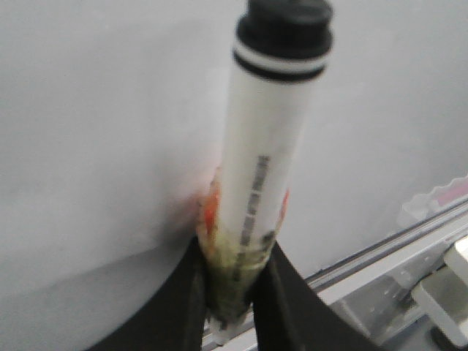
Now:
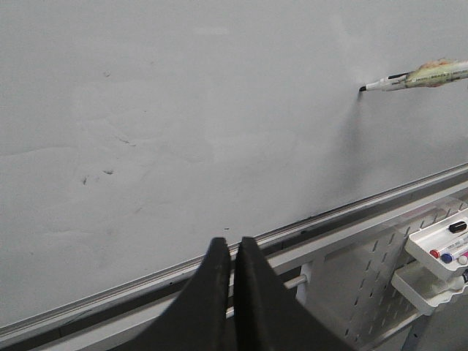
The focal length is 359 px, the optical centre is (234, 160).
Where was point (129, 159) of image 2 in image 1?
out of view
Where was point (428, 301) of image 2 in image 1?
[462, 332]
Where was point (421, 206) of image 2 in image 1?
out of view
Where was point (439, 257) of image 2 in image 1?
out of view
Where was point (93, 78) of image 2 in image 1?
out of view
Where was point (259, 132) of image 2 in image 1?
[197, 123]
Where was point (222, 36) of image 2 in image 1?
out of view
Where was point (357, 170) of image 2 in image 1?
[430, 183]
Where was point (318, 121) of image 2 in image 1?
[390, 83]
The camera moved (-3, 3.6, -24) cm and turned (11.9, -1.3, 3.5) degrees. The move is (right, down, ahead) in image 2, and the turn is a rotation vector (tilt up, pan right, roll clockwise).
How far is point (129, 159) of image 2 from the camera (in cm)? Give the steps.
Match in image 1: out of view, so can't triangulate
Depth ≈ 27.5 cm
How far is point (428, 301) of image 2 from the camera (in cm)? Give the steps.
Match in image 1: (462, 332)
Lens distortion: small
With the camera's turn undone = (462, 332) rotated by (-11.9, 1.3, -3.5) degrees = (519, 422)
Disparity in y = 422 - 301 = 121 px
Pixels from centre = 422 - 160 = 262 px
Depth = (focal length * move down - pixels from centre * move ahead) / disparity = (359 * 3.6 - 262 * (-24)) / 121 = (1292.4 - (-6288)) / 121 = 7580.4 / 121 = 62.6 cm
